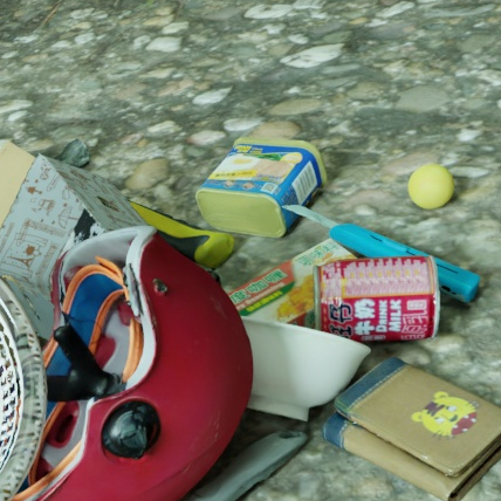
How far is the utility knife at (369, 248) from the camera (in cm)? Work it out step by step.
Opposite edges: (284, 208), (478, 290)
Actual size across the view ~ 18.1 cm
Size in pixels = sqrt((478 - 284)**2 + (290 - 208)**2) = 211 px
Focal length ~ 1070 px
Depth = focal length * actual size / size in pixels = 1070 * 18.1 / 211 = 91.8 cm
